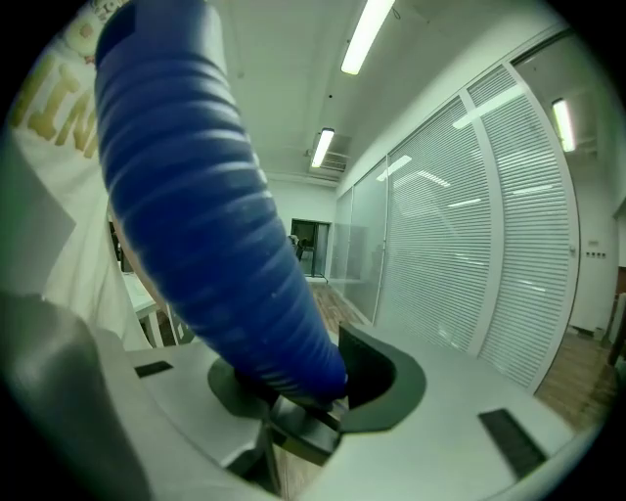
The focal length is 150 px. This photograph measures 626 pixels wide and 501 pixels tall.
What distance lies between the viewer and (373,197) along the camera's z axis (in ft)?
7.427

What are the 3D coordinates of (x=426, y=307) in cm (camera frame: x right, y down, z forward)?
(98.4, 49.7, 109.5)

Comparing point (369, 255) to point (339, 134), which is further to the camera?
point (339, 134)

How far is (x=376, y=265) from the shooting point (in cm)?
206.5

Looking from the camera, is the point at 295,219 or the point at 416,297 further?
the point at 295,219

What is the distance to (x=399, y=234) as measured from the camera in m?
1.594

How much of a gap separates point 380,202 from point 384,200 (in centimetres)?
13.8

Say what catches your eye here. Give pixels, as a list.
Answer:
- blue ribbed grip (205, 245)

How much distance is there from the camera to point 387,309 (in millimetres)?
1672

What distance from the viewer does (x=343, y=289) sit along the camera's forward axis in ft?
10.821

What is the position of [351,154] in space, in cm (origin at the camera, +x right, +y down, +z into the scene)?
(87.5, -243.2, 324.1)

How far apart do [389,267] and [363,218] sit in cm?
117.5

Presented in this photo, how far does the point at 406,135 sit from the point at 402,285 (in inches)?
69.92

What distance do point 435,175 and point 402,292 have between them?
48.09 inches

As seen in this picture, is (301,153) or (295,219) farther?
(295,219)

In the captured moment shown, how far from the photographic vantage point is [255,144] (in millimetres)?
3307

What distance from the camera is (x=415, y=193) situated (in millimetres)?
1343

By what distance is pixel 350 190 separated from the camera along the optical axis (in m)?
3.316
